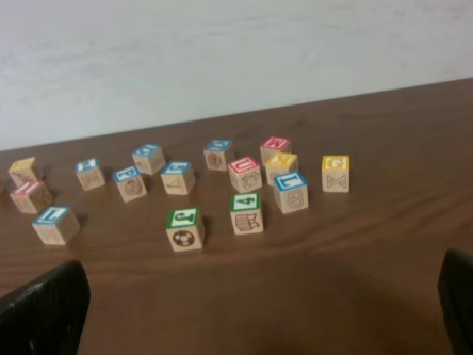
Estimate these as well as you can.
Q1. Work out how far left or right the block at (185, 230) is from the claw. Roughly is fine.
A1. left by 7 cm

Q2. After a 36 cm push forward along its pointing axis, is the end effector still shy of the block at (185, 230)? Answer yes or no.
A2. no

